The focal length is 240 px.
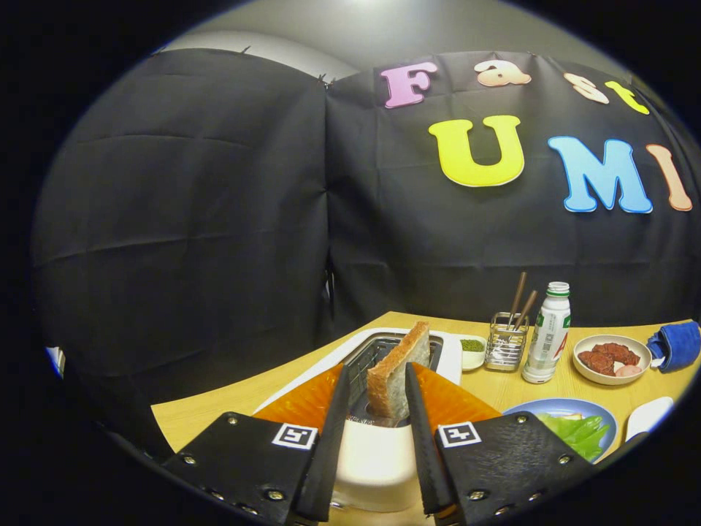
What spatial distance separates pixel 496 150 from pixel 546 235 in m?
0.353

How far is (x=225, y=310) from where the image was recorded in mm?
635

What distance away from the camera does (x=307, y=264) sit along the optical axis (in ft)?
2.834

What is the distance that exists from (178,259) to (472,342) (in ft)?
2.625

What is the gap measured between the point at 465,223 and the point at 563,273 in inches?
14.44

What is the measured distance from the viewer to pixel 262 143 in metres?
0.683

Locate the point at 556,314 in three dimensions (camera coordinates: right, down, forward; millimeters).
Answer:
(307, 90, 244)

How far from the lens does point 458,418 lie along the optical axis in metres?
0.070

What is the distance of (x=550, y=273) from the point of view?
503mm

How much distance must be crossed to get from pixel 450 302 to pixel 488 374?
0.380m

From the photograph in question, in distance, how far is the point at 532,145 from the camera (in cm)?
48.2

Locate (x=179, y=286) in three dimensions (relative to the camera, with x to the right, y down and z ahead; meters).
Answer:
(-0.489, 0.070, 0.528)

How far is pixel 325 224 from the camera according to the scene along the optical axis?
3.020 feet

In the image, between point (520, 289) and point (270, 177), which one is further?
point (270, 177)

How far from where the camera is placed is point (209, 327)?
589 millimetres

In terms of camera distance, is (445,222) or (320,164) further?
(320,164)

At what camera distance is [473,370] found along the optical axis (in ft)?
1.192

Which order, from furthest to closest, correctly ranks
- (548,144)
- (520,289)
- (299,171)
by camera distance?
(299,171), (548,144), (520,289)

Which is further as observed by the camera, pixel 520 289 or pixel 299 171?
pixel 299 171

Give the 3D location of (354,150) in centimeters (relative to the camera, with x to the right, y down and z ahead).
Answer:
(0.4, -51.1, 83.7)

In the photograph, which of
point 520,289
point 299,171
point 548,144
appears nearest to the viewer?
point 520,289

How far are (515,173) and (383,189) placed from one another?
0.459 metres

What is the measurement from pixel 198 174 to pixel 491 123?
0.959m
